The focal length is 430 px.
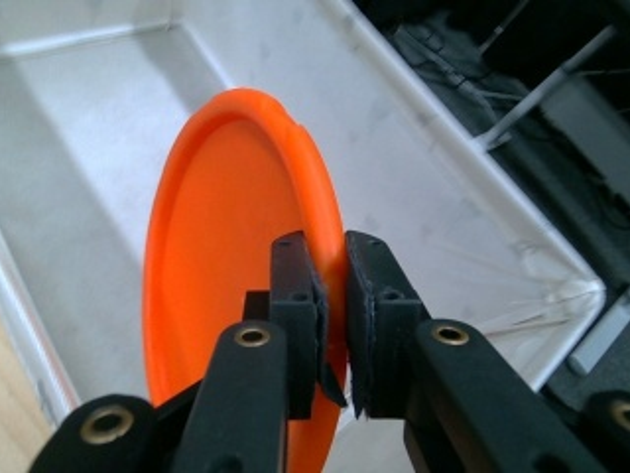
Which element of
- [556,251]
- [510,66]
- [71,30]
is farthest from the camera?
[510,66]

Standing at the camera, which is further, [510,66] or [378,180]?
[510,66]

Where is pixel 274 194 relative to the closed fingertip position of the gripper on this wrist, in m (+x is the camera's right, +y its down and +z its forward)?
(-0.018, -0.023, 0.056)

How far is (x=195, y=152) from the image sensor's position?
21.0 cm

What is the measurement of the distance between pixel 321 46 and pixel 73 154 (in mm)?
240

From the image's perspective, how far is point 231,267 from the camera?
0.650 feet

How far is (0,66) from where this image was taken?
385mm

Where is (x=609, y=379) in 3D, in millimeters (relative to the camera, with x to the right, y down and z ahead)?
(975, 475, 1470)

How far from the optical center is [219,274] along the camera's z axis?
0.677ft

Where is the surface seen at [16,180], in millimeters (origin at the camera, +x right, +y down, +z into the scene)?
(-254, -48, 348)

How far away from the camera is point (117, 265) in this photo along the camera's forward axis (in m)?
0.350

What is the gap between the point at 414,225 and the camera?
0.362m

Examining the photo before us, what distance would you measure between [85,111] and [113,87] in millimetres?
41

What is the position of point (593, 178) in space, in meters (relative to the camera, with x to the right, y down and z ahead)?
(1.177, -0.246, 1.872)

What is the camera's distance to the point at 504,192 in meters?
0.289

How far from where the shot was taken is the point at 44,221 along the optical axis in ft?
1.123

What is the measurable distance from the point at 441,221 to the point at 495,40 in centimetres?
189.8

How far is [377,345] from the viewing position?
0.257 feet

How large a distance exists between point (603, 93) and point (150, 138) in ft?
5.075

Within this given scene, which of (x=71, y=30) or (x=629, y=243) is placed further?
(x=629, y=243)

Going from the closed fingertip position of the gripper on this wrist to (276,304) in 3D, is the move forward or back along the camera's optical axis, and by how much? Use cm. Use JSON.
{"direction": "back", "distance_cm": 3.5}

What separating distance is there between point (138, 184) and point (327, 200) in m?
0.324

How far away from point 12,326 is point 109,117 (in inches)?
12.08

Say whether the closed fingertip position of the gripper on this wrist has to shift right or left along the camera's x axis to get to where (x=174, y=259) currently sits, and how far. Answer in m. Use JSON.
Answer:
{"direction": "left", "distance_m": 0.082}

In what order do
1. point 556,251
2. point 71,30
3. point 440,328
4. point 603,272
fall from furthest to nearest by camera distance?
point 603,272, point 71,30, point 556,251, point 440,328

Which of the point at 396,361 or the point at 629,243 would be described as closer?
the point at 396,361

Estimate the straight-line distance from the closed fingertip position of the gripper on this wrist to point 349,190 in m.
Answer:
0.294
